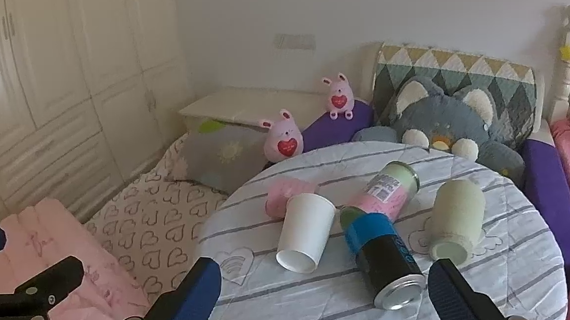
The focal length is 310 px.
Side to side, the width of the matt white paper cup located at <310, 213> is about 6.0 cm.
The true length of the matt white paper cup located at <310, 213>, not its pixel size, is 10.7 cm.
The matt white paper cup located at <310, 213> sits 39.4 cm from the camera.
